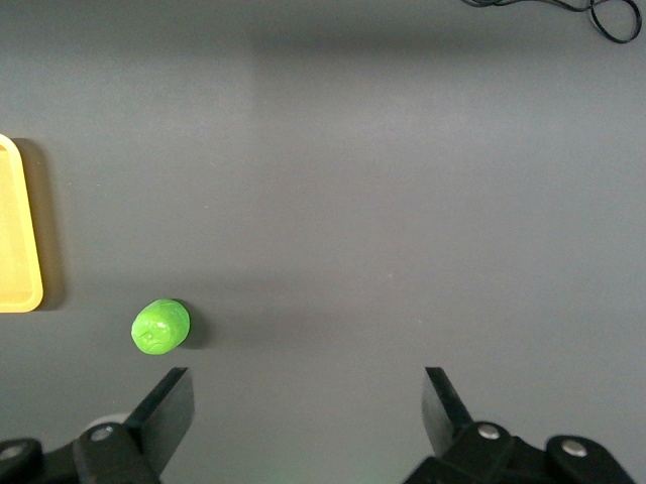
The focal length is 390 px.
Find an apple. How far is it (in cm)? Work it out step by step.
Position in the image: (162, 326)
Edges: (147, 305), (175, 347)
Size in the image = √((175 - 147)² + (347 - 305)²) = 50 px
Real size ≈ 7.4 cm
Depth = focal length × real size / size in the image = 390 × 7.4 / 50 = 57.7 cm
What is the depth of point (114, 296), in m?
0.610
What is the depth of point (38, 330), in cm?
62.4
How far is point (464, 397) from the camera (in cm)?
62.5
